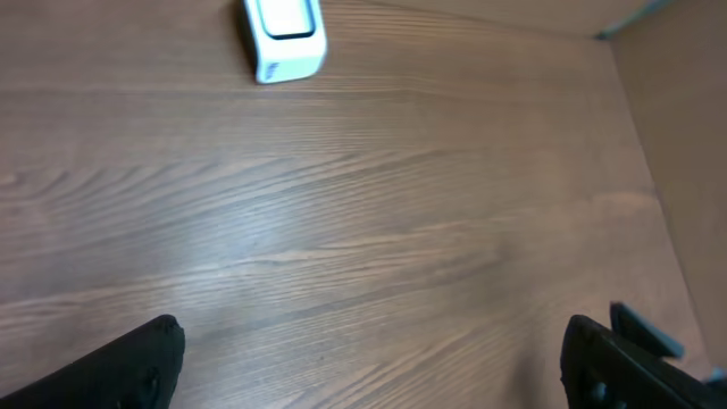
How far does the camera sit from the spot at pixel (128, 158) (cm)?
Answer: 40.1 cm
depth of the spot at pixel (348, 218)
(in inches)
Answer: 19.7 in
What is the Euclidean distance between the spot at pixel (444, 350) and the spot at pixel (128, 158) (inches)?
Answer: 18.4 in
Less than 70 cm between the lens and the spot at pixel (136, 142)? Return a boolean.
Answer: true
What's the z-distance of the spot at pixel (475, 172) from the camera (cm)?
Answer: 62.1 cm
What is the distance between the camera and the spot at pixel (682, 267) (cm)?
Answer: 84.4 cm
